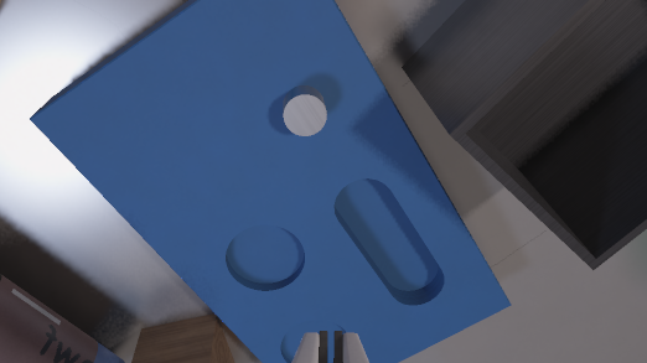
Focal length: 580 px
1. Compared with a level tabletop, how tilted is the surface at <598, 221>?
90 deg
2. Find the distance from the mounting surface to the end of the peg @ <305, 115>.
10 millimetres
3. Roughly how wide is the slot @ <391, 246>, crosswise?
22 millimetres
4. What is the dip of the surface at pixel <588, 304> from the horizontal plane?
0 deg
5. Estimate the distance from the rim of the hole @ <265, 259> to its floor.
5 millimetres
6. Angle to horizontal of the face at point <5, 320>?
70 deg
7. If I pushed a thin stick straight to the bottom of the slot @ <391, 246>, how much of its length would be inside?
10 millimetres
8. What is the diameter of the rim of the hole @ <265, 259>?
30 millimetres
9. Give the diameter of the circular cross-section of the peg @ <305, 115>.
14 millimetres
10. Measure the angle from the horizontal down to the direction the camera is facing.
64 deg
